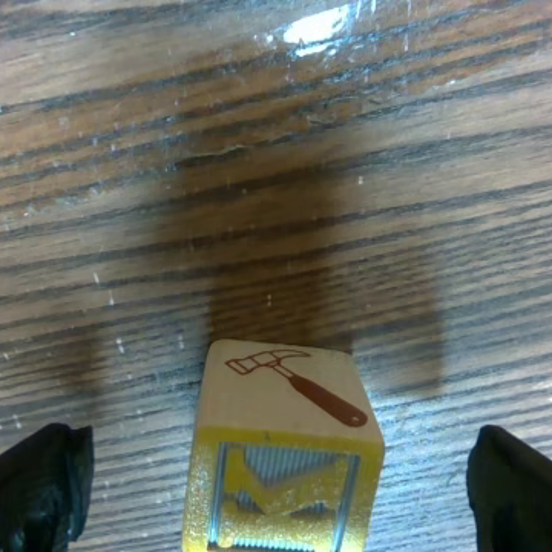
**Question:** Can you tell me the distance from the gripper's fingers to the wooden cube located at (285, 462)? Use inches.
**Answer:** That's about 0.7 in.

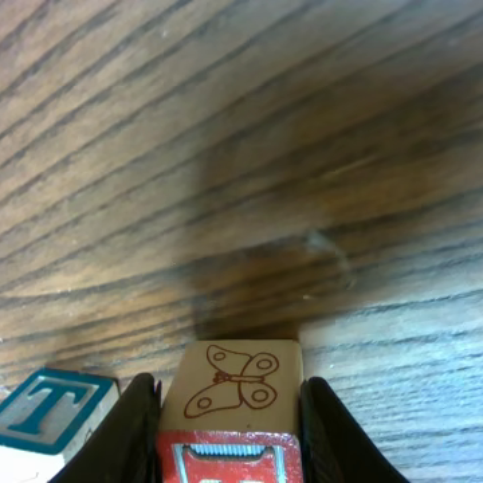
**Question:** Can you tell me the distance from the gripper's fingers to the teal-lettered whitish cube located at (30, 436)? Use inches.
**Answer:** That's about 2.5 in.

